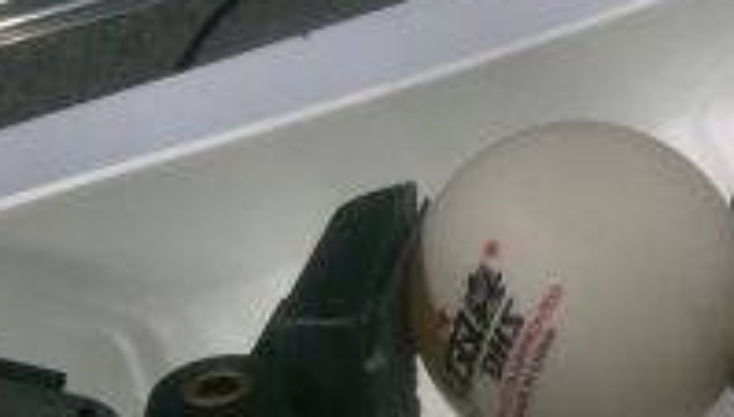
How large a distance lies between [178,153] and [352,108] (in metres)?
0.04

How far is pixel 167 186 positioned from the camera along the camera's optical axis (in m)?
0.21

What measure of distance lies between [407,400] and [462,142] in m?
0.17

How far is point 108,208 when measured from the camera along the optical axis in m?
0.21

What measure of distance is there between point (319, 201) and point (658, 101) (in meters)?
0.14

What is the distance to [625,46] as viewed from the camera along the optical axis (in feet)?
0.77

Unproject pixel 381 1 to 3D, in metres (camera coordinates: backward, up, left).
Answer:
(-1.166, 0.298, -0.025)

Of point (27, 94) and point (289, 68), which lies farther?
point (27, 94)

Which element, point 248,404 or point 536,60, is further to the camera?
point 536,60

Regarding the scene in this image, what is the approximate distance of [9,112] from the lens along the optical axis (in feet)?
3.64

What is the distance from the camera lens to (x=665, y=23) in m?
0.23

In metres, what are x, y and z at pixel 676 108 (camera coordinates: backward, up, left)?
(-0.300, 0.039, -0.121)

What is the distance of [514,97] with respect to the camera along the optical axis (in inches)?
9.32

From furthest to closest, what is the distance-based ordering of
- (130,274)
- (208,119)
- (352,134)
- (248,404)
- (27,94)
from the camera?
(27,94) → (208,119) → (130,274) → (352,134) → (248,404)

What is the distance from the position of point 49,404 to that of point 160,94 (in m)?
0.18

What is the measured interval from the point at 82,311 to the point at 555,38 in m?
0.16

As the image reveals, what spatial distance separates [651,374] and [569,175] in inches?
0.90

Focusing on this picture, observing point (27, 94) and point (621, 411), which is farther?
point (27, 94)

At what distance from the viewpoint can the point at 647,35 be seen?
0.774ft

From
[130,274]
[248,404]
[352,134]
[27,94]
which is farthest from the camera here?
[27,94]

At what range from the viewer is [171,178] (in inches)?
8.17

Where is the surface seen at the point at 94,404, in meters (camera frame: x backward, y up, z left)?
(-0.163, -0.037, 0.051)

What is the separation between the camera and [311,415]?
0.256 ft
